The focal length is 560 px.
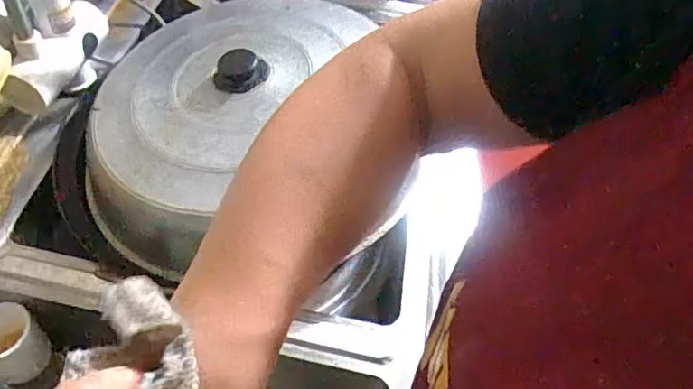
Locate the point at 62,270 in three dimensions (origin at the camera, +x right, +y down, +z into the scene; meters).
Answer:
(-0.277, 0.074, 0.530)

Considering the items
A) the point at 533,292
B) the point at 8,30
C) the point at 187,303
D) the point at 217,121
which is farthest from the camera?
the point at 8,30

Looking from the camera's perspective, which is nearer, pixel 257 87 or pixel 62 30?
pixel 257 87

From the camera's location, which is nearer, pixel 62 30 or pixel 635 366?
pixel 635 366

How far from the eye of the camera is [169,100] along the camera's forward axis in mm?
557

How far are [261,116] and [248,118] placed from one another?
0.52 inches

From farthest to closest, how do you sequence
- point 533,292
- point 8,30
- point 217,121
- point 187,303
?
1. point 8,30
2. point 217,121
3. point 533,292
4. point 187,303

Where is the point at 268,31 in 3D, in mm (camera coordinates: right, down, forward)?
(-85, -176, 601)

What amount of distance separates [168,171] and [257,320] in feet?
1.005

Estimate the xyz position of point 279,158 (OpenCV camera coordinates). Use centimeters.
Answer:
(-3.3, -1.8, 27.2)

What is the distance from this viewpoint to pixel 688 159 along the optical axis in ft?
0.876

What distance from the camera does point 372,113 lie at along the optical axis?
279 mm

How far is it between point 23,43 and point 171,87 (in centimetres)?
17.5

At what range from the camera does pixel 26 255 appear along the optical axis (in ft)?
1.763

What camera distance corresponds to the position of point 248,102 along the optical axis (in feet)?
1.782

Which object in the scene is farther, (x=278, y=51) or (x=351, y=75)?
(x=278, y=51)

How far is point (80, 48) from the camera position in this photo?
642 mm

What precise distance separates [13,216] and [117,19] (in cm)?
34.2

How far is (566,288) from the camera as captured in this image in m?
0.280

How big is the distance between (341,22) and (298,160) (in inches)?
15.46

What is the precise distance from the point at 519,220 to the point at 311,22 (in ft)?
1.322

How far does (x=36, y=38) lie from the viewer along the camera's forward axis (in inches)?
23.12

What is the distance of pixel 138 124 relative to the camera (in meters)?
0.541
